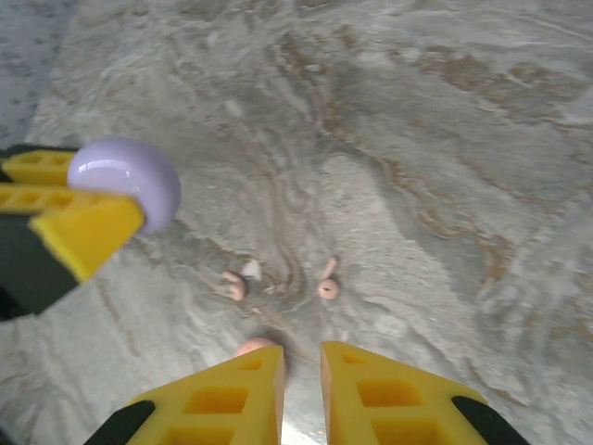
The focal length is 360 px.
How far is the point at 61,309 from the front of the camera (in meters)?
0.459

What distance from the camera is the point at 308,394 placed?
0.936 feet

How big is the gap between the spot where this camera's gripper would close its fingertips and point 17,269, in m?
0.127

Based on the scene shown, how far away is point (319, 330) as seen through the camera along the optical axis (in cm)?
29.4

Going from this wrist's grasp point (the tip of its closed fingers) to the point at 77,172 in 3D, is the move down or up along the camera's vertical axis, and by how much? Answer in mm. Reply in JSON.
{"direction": "up", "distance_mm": 57}

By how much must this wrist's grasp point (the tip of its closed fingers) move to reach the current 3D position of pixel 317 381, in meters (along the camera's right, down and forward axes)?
(0.014, 0.090, 0.191)

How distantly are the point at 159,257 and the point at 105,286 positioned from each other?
0.093 m

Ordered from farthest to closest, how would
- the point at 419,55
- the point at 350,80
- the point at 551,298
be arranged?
the point at 350,80
the point at 419,55
the point at 551,298

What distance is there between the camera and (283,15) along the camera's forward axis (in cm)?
38.9

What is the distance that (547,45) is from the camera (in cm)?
25.9

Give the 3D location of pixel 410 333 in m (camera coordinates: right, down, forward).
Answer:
(0.081, 0.080, 0.261)

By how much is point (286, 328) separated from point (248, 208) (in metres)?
0.120

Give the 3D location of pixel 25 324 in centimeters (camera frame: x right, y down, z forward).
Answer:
(-37.3, 14.1, 48.9)

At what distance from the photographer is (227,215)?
0.365m

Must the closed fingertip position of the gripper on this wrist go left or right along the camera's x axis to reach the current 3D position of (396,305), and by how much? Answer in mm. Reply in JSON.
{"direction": "right", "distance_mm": 72}

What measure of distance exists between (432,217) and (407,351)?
0.100m

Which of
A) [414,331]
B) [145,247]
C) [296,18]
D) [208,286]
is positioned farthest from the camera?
[145,247]

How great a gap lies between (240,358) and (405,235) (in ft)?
0.716

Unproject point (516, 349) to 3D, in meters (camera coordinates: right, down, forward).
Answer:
(0.139, 0.081, 0.229)

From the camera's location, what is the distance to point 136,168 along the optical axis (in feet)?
0.516

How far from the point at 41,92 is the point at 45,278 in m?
0.680

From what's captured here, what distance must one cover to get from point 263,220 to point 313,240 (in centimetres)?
5.7

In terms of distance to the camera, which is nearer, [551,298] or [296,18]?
[551,298]

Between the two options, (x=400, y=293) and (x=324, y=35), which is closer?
(x=400, y=293)

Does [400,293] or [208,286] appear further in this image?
[208,286]

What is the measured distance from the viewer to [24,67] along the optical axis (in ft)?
2.074

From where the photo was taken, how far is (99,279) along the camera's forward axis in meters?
0.436
